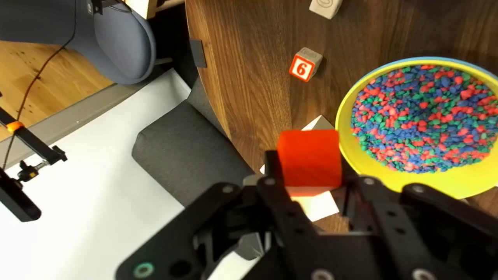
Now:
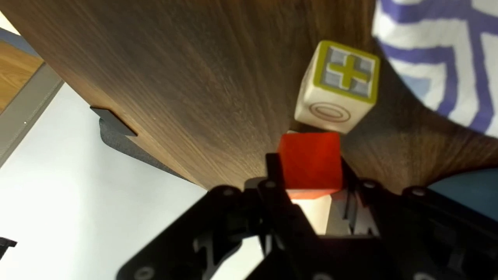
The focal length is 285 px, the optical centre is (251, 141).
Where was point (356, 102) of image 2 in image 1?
out of view
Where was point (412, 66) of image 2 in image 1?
out of view
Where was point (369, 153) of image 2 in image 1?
[346, 64]
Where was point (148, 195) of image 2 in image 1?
[151, 214]
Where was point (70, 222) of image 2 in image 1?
[76, 213]
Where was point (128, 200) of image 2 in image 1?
[133, 212]
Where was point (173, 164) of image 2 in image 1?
[217, 103]
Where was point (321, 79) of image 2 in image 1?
out of view
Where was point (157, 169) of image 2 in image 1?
[168, 193]
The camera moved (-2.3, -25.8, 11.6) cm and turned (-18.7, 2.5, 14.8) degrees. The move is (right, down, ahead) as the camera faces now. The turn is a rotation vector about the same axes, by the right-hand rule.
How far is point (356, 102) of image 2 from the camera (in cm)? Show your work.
Match in image 1: out of view, so can't triangulate
Depth ≈ 12.7 cm
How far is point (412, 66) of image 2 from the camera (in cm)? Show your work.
Match in image 1: out of view, so can't triangulate
Depth ≈ 8.3 cm
